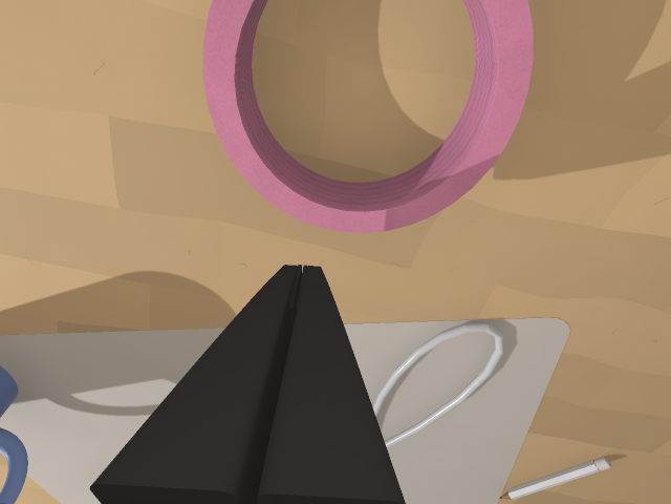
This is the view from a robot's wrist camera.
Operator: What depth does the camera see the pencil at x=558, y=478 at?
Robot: 28.3 cm
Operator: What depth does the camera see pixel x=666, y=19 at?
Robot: 11.6 cm
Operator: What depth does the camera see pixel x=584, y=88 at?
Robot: 12.8 cm
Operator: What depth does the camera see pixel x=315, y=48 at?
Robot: 12.3 cm
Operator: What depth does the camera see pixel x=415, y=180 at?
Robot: 13.8 cm
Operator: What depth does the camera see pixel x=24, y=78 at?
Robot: 13.1 cm
